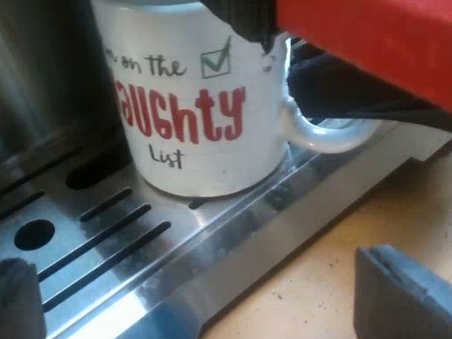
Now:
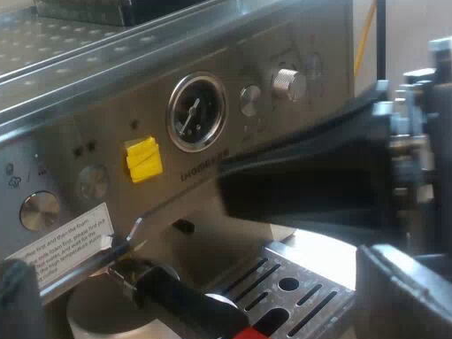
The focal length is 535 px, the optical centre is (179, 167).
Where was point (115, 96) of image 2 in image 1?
out of view
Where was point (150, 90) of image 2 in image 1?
out of view
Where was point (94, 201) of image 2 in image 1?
out of view
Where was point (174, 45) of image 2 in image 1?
out of view
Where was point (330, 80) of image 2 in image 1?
out of view
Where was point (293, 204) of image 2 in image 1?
out of view
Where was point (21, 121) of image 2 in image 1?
out of view
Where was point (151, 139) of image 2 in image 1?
out of view
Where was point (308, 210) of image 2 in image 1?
out of view
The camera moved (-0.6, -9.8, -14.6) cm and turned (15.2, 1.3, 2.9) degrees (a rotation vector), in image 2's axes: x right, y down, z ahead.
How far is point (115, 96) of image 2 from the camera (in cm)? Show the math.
In image 1: out of view, so can't triangulate
Depth ~ 25.3 cm
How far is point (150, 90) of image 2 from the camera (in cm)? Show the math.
In image 1: out of view, so can't triangulate
Depth ~ 26.6 cm
